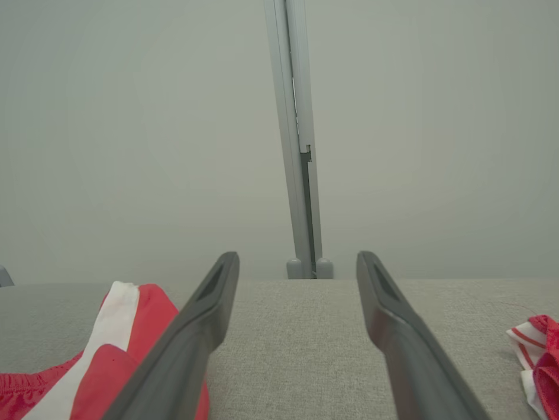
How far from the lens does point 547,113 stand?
0.504 m

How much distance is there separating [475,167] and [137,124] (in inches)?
28.18

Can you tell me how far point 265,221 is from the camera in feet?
2.275

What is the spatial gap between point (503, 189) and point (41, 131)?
41.13 inches

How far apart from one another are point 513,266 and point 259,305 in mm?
599

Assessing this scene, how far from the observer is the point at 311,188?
0.647 metres

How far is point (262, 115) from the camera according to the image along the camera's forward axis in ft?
2.026

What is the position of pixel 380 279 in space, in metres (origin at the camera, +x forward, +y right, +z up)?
(0.084, 0.030, -0.021)

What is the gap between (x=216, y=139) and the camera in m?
0.652

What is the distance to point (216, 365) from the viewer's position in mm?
238

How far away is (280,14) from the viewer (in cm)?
55.7

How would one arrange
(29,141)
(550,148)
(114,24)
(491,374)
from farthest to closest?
(29,141), (114,24), (550,148), (491,374)

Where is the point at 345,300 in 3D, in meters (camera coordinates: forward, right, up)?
(0.317, 0.074, -0.102)

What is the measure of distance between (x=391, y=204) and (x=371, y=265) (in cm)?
57.0

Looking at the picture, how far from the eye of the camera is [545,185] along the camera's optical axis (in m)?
0.539

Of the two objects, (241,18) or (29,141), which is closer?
(241,18)

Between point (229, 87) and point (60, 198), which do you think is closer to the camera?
point (229, 87)

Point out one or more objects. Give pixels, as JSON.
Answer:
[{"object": "shorts", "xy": [121, 346]}]
